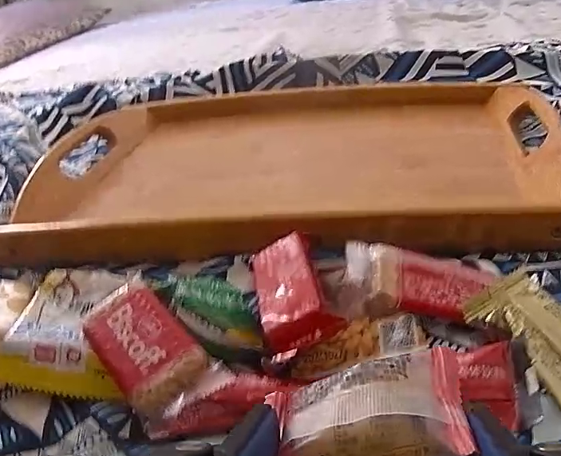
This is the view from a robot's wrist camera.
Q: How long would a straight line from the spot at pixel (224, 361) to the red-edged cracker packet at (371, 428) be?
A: distance from the spot at pixel (224, 361) to the red-edged cracker packet at (371, 428) is roughly 0.115m
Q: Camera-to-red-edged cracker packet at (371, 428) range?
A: The distance between the lens and the red-edged cracker packet at (371, 428) is 0.125m.
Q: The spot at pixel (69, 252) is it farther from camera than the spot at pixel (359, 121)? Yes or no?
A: no
